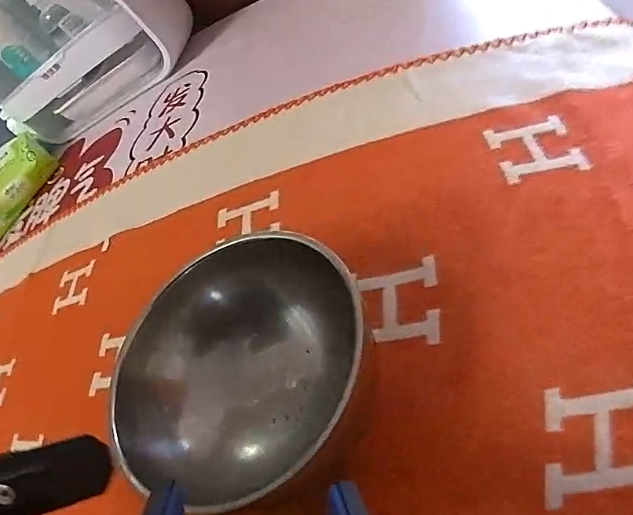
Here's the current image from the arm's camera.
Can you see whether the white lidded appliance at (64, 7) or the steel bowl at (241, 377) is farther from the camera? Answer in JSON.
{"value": "white lidded appliance"}
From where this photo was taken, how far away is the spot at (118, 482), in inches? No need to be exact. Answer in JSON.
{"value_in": 9}
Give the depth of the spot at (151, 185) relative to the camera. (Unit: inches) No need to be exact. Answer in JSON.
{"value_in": 15}
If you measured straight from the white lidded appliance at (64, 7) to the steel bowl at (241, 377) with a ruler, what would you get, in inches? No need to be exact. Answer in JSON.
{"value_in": 19}
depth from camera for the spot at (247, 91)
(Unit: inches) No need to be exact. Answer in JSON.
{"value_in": 16}
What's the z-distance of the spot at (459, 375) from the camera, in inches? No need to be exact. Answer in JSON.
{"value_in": 7}
